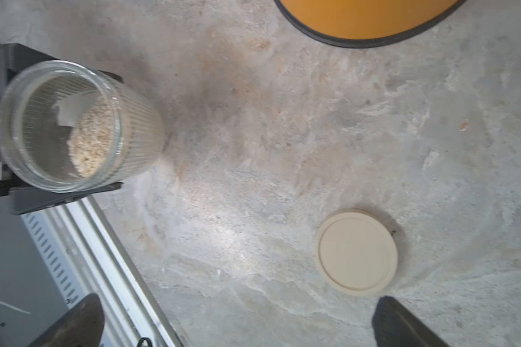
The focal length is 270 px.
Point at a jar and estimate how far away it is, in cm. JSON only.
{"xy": [78, 129], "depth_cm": 21.5}
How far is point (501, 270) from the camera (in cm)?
26.2
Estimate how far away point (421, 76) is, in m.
0.289
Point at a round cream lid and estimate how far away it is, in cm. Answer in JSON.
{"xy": [355, 252], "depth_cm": 28.9}
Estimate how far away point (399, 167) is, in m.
0.293
